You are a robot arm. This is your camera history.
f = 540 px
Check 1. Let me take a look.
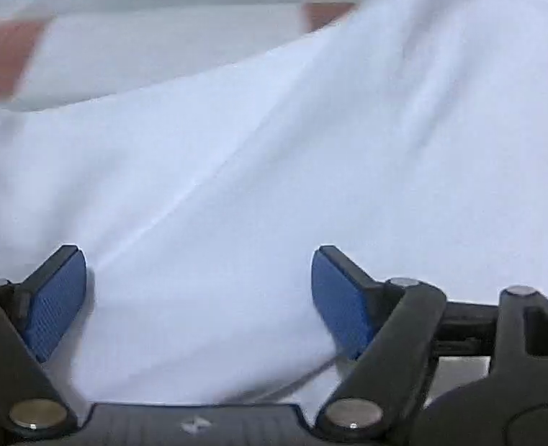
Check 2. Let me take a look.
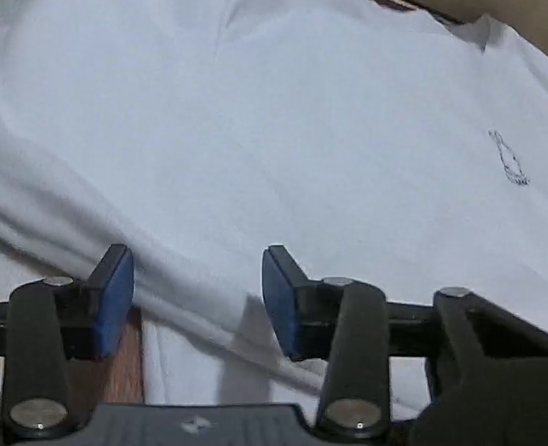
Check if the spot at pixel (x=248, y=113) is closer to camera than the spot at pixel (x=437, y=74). yes
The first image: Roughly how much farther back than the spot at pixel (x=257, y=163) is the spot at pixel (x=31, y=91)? ~0.033 meters
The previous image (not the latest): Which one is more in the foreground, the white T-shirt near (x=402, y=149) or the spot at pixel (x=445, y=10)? the white T-shirt near (x=402, y=149)
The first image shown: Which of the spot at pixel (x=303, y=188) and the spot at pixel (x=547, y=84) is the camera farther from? the spot at pixel (x=547, y=84)
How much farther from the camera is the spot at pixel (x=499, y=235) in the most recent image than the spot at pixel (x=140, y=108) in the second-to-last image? 0.067 meters
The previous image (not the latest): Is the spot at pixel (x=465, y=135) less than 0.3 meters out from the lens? yes
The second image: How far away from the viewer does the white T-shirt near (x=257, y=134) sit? ~0.260 meters
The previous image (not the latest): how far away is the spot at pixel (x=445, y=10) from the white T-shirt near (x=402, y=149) ~0.101 meters
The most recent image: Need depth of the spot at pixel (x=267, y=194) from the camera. ~0.237 meters
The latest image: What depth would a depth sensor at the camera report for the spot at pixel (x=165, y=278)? ~0.175 meters
